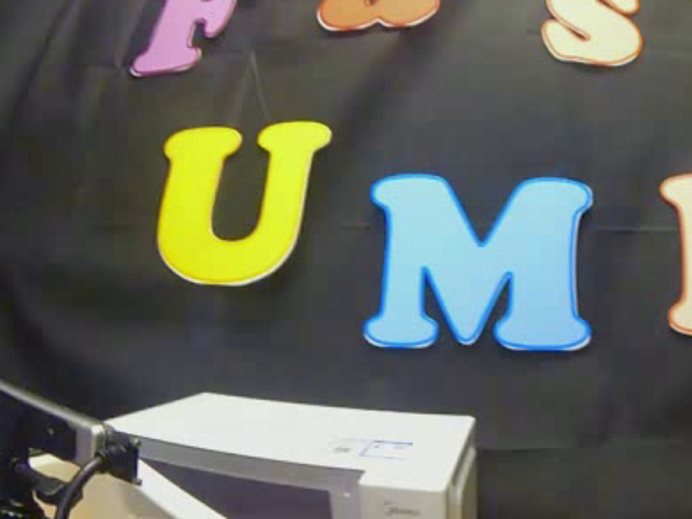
| 3D dist the spot at x=465, y=361 to the spot at x=598, y=123 | 0.480 m |
| measured depth of the spot at x=386, y=96 | 0.938 m |
| distance camera to the spot at x=173, y=463 | 0.537 m |
| sensor-to-spot at x=561, y=251 distance | 0.808 m |
